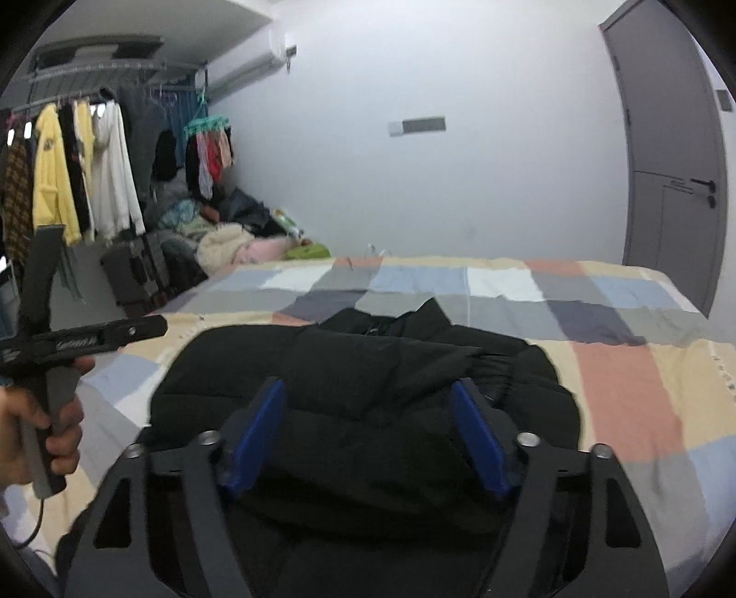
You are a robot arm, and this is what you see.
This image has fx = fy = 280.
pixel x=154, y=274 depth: 1467 mm
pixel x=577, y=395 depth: 301 mm
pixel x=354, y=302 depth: 668 mm
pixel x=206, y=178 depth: 1464 mm
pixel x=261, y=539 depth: 177 mm
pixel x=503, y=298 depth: 577 mm
